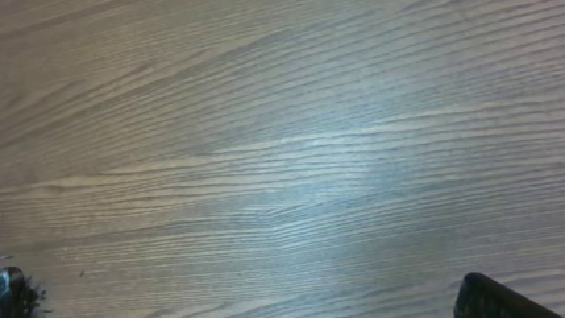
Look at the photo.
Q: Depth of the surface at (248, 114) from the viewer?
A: In this image, the depth of the surface at (248, 114) is roughly 473mm.
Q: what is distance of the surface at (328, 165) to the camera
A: The surface at (328, 165) is at a depth of 453mm.
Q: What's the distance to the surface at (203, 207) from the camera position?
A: The surface at (203, 207) sits 473mm from the camera.
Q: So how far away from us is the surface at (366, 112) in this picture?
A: The image puts the surface at (366, 112) at a depth of 451mm.
